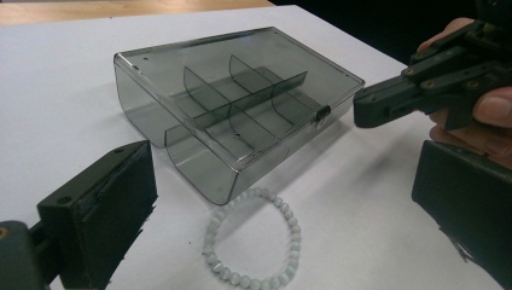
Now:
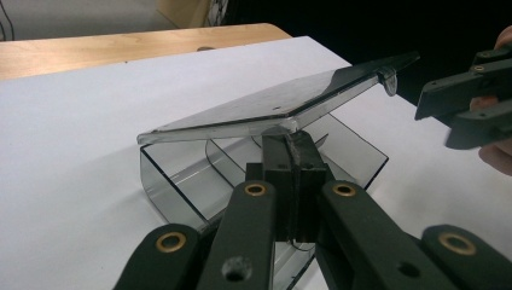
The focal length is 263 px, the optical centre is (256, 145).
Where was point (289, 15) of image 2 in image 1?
out of view
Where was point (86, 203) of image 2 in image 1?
[67, 119]
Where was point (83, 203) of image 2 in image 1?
[64, 119]
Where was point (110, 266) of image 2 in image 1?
[87, 165]
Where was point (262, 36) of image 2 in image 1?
[249, 5]
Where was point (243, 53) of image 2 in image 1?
[227, 16]
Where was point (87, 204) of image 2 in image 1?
[68, 120]
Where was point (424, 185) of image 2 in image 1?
[406, 124]
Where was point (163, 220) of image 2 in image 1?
[140, 135]
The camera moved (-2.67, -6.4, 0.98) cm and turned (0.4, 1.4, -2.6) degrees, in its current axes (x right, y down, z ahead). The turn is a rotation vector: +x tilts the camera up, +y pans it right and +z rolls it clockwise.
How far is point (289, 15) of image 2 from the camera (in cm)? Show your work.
Same point in image 1: out of view, so can't triangulate
Depth ≈ 117.3 cm
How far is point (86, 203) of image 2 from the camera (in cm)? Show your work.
Same point in image 1: (67, 119)
Lens distortion: small
With the camera's turn undone = (67, 119) rotated by (-0.4, -1.4, 2.6) degrees = (59, 112)
Parallax in y = 112 - 203 = -91 px
Pixels from centre = 112 - 145 = -33 px
Depth = (focal length * move down - pixels from centre * move ahead) / parallax = (263 * (-6.4) - (-33) * 0.98) / (-91) = (-1683.2 - (-32.34)) / (-91) = -1650.86 / (-91) = 18.1 cm
